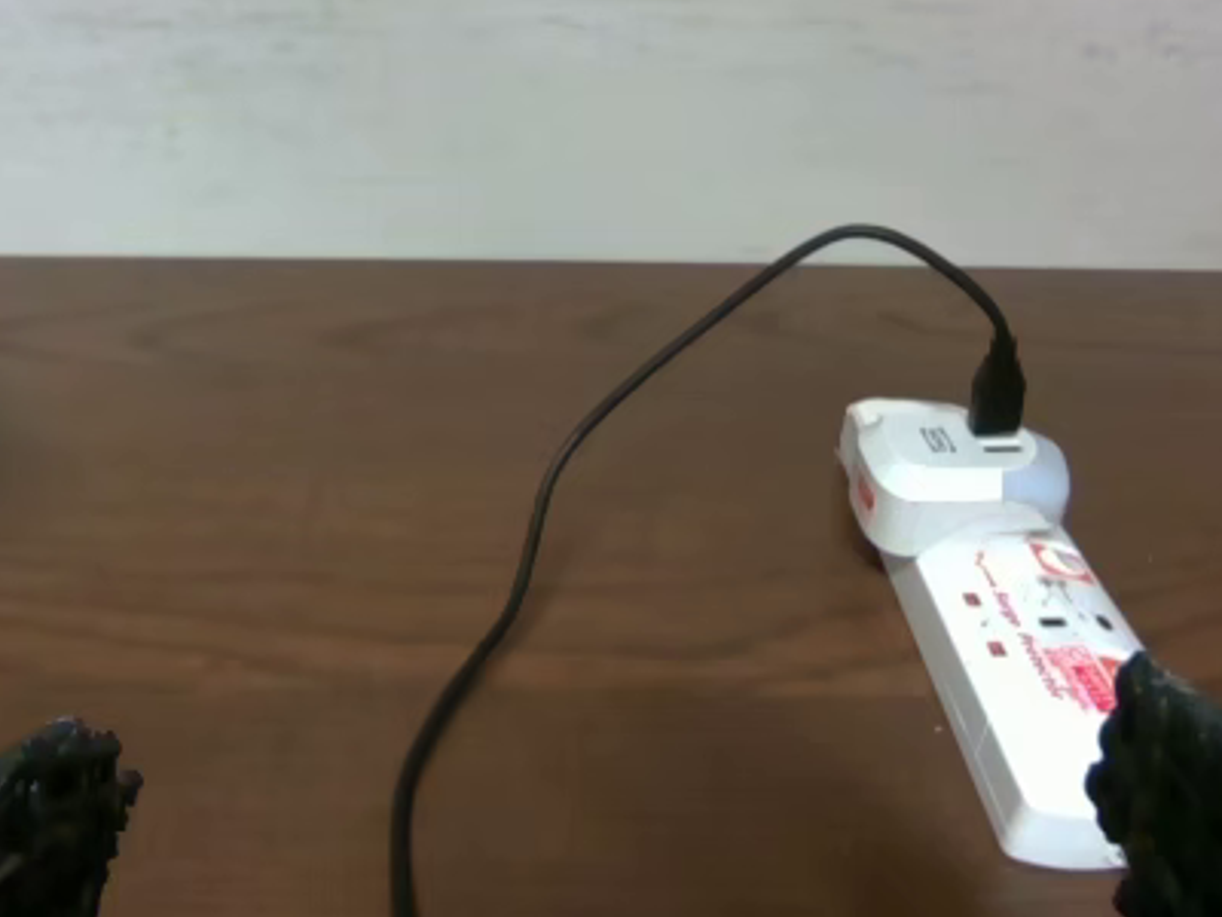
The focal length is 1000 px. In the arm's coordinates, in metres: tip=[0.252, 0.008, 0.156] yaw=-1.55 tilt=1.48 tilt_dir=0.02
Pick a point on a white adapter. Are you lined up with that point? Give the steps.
White adapter: at (1028, 643)
Going straight down, the gripper lands: below the picture
Gap right in the picture ≈ 0.143 m
Gap up in the picture ≈ 0.168 m
Picture right, in the arm's axes = (cos(yaw), sin(yaw)) = (cos(-1.55), sin(-1.55)) = (0.021, -1.000)
Picture up, in the arm's axes = (-sin(yaw), cos(yaw)) = (1.000, 0.021)
Move = gap right × picture right + gap up × picture up = 0.143 × (0.021, -1.000) + 0.168 × (1.000, 0.021) = (0.171, -0.139) m
Target = tip + move = (0.252, 0.008) + (0.171, -0.139) = (0.423, -0.131) m
Distance to move = √(0.171² + (-0.139)²) = 0.220 m
Lined up (within 0.02 m)? 0.220 ≥ 0.02, so no
